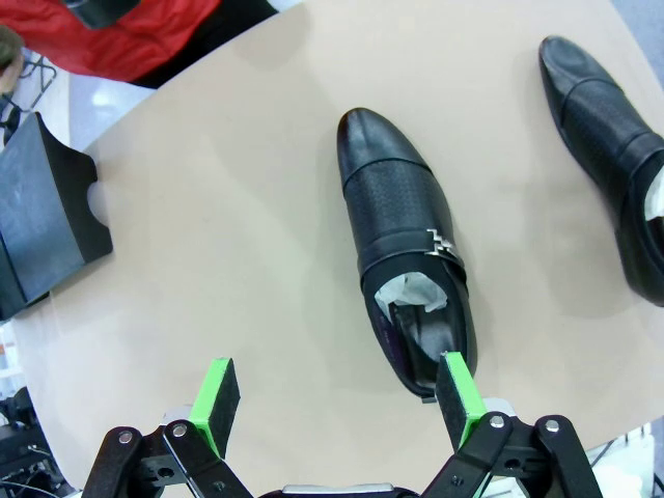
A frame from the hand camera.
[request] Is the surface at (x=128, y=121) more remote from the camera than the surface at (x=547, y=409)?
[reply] yes
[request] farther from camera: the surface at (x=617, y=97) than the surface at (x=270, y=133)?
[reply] no
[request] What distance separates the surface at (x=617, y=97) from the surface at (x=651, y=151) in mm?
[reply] 80
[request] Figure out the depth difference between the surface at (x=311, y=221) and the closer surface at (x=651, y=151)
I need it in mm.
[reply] 185
